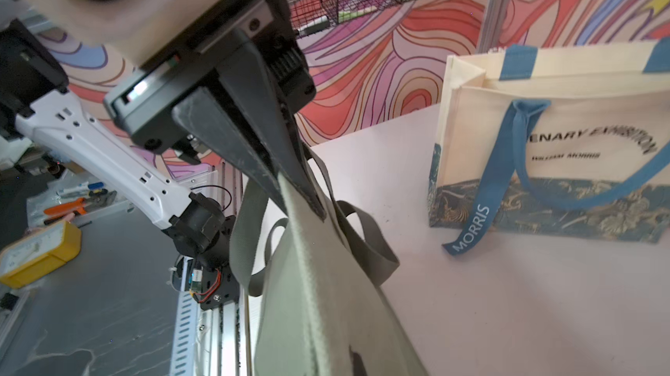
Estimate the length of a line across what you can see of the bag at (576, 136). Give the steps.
True size ≈ 28.3 cm
Endpoints: (571, 47), (583, 237)
Size in pixels = √((583 - 571)² + (237 - 47)²) = 190 px
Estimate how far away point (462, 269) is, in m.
0.449
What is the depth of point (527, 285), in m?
0.416
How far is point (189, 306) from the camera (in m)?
0.490
